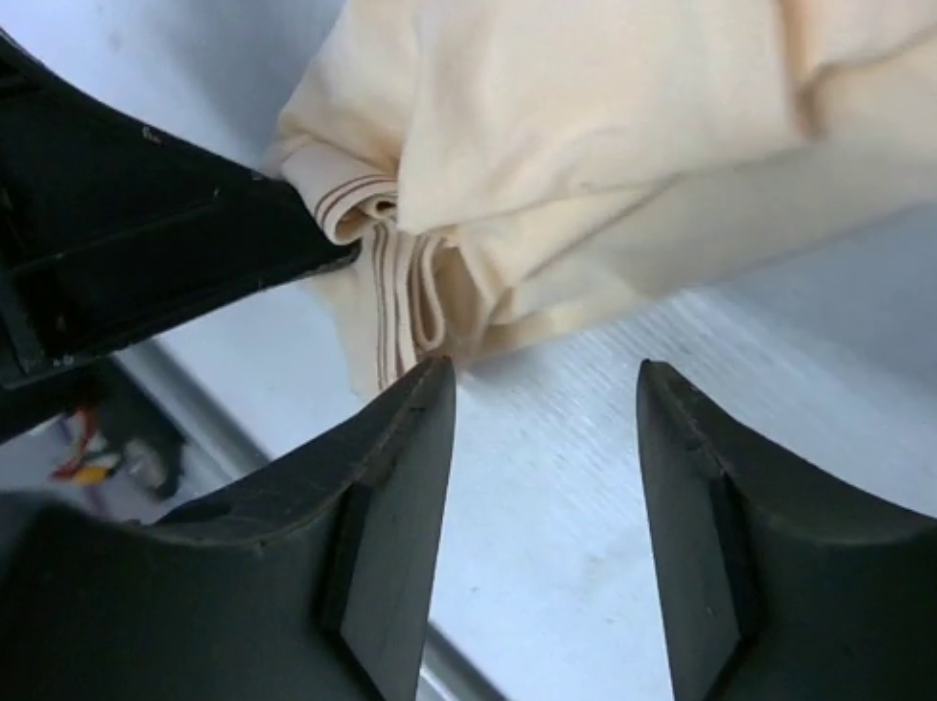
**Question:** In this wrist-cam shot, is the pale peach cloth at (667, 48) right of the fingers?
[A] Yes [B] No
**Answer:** A

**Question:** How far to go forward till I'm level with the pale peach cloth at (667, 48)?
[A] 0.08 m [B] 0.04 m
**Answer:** B

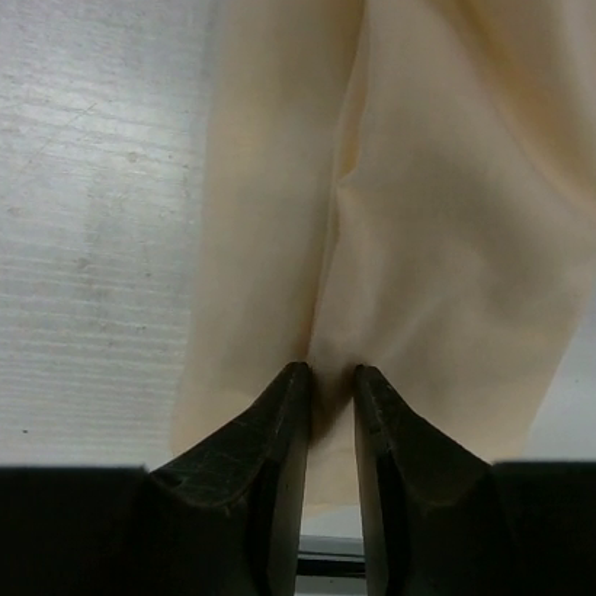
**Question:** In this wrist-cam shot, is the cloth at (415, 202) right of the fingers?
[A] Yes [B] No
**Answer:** A

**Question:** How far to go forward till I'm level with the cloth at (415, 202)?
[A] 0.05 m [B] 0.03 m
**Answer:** B

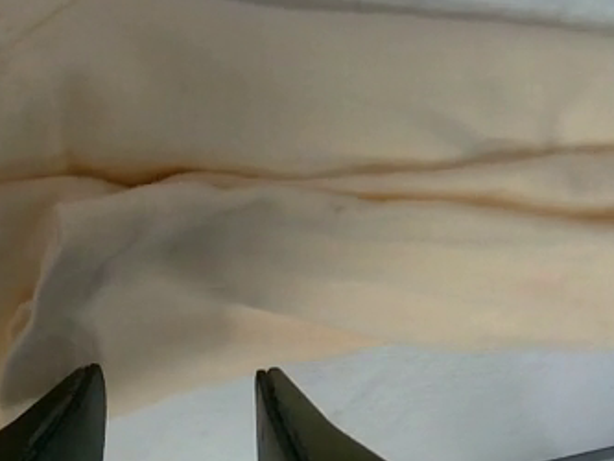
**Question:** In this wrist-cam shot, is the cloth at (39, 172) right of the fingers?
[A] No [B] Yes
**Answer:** A

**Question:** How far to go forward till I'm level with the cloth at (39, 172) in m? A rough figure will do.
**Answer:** 0.01 m

